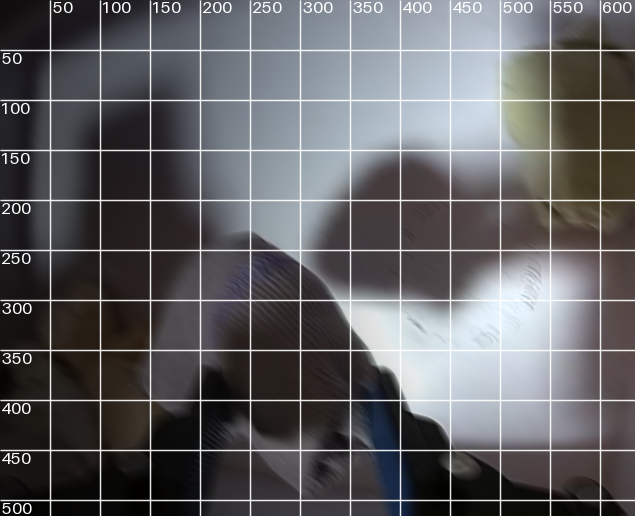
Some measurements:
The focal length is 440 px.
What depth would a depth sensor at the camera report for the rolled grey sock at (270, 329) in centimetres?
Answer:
About 11.4 cm from the camera.
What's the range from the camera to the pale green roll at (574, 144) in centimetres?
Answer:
It's roughly 13.4 cm from the lens.
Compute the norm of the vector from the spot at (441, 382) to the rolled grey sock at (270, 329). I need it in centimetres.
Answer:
Roughly 12.7 cm.
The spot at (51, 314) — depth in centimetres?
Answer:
About 25.6 cm from the camera.
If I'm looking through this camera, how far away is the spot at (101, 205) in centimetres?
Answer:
Looks like 27.4 cm.
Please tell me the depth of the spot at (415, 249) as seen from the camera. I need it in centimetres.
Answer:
The spot at (415, 249) sits about 21.0 cm away.
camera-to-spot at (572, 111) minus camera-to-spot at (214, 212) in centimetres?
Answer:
-11.2 cm.
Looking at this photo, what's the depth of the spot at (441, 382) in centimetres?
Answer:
That's 20.8 cm.
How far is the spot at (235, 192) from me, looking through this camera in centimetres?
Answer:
24.0 cm from the camera.
